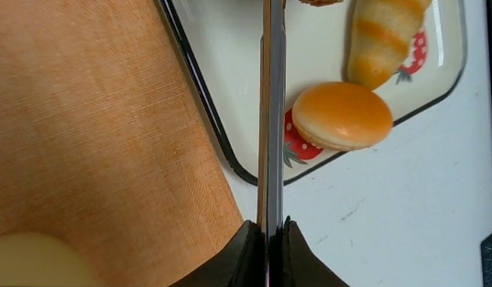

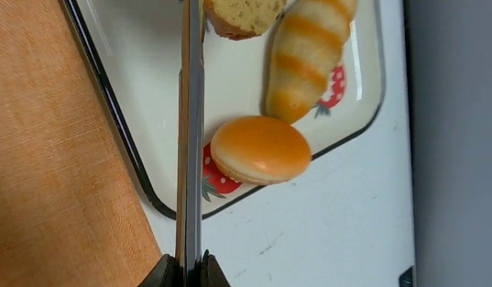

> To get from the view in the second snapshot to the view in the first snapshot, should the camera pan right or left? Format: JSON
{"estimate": "left"}
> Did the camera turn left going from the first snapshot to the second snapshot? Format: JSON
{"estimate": "no"}
